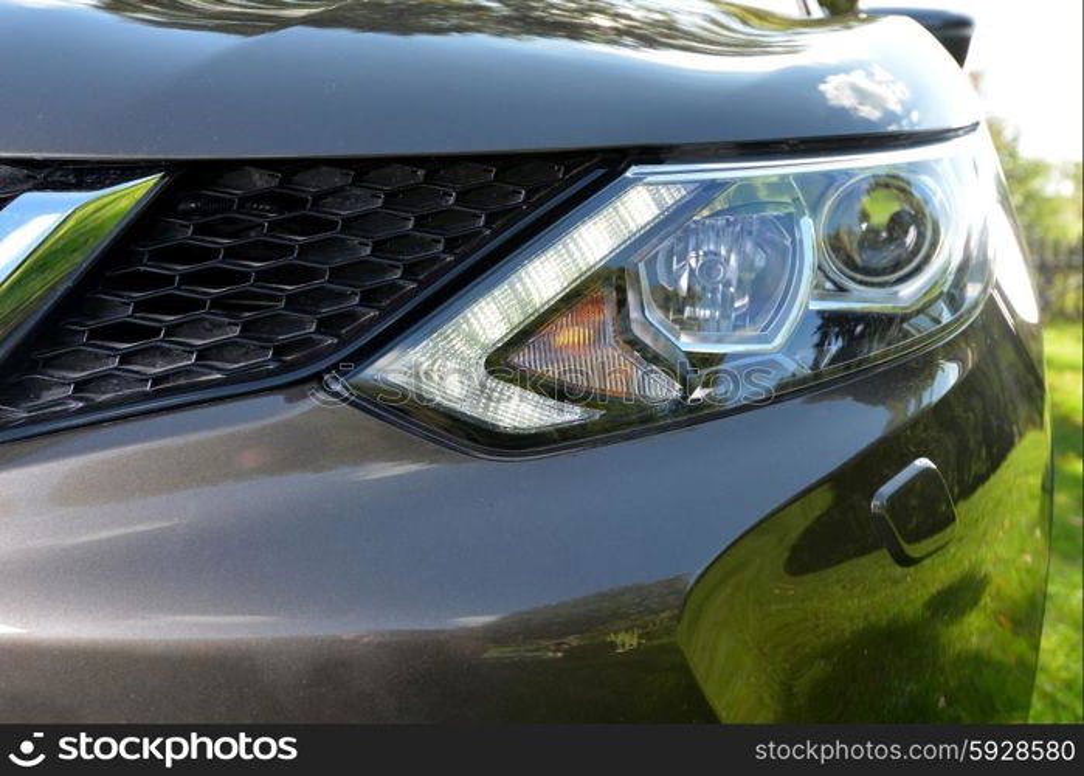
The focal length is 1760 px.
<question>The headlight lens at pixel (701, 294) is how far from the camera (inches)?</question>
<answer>57.5</answer>
